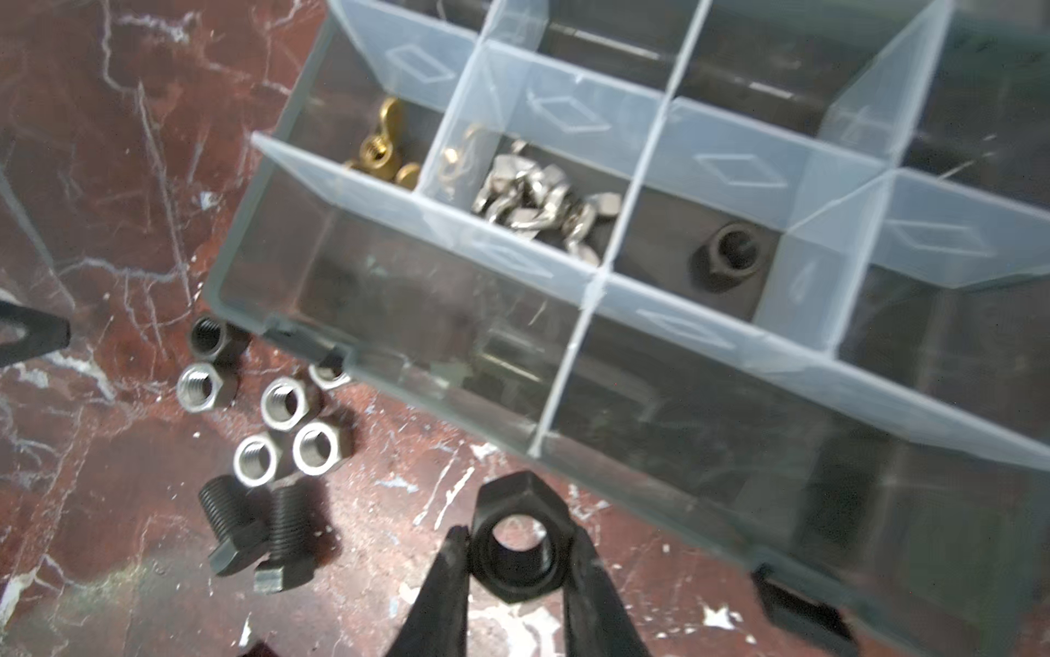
Checking: how far is the dark nut seen at (519,576) from the shiny silver nut seen at (205,388)?
A: 10.5 centimetres B: 84.6 centimetres C: 42.1 centimetres D: 21.0 centimetres

D

What's the grasp width for the dark nut seen at (519,576)?
A: 4.9 centimetres B: 1.0 centimetres C: 2.3 centimetres D: 0.5 centimetres

C

Say the depth of the shiny silver nut seen at (205,388).
A: 42.4 centimetres B: 20.1 centimetres

B

Of the dark nut seen at (519,576) and the black screw seen at (242,532), which lies nearer to the camera?
A: the dark nut B: the black screw

A

